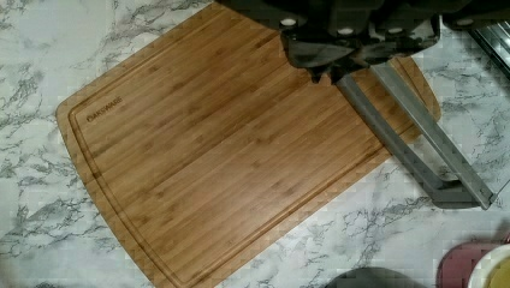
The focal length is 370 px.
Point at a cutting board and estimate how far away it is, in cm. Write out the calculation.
Location: (229, 144)
Endpoints: (143, 48), (281, 234)
Apparent size = √((281 − 143)² + (234 − 48)²) = 232 px
True size ≈ 29.6 cm
Depth = focal length × true size / apparent size = 370 × 29.6 / 232 = 47.2 cm
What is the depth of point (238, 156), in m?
0.456
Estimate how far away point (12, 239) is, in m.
0.448
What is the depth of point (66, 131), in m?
0.467
